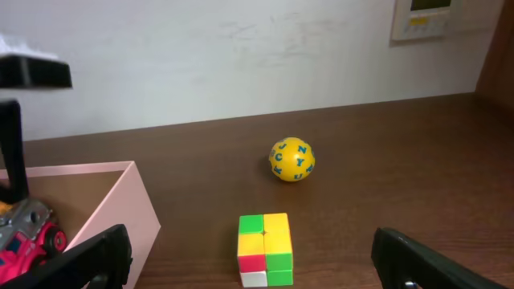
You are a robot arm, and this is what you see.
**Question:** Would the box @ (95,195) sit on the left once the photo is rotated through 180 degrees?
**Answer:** no

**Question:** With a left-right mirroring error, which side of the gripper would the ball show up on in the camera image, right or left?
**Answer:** left

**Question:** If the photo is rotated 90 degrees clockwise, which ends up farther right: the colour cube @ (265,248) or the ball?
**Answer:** the ball

